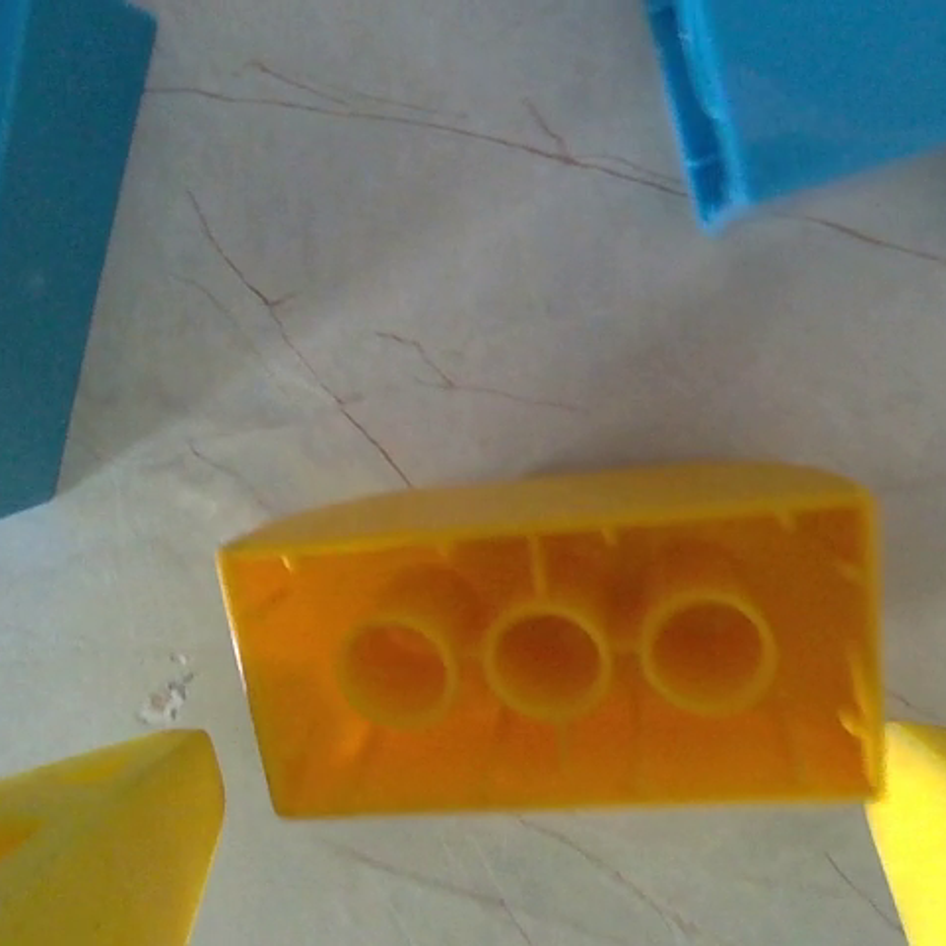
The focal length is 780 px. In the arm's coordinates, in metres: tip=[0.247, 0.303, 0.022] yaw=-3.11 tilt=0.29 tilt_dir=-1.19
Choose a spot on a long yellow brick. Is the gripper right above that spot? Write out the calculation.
Long yellow brick: pixel (558, 641)
Going straight down, the gripper lands at: (541, 767)
Offset right in the image ≈ 0.003 m
Offset up in the image ≈ 0.019 m
Image right, in the arm's axes = (cos(yaw), sin(yaw)) = (cos(-3.11), sin(-3.11)) = (-1.000, -0.032)
Image up, in the arm's axes = (-sin(yaw), cos(yaw)) = (0.032, -1.000)
Move = offset right * image right + offset up * image up = 0.003 * (-1.000, -0.032) + 0.019 * (0.032, -1.000) = (-0.002, -0.019) m
Target = tip + move = (0.247, 0.303) + (-0.002, -0.019) = (0.245, 0.284) m
Length of the move = sqrt((-0.002)^2 + (-0.019)^2) = 0.019 m
Lined up (within 0.02 m)? 0.019 < 0.02, so yes
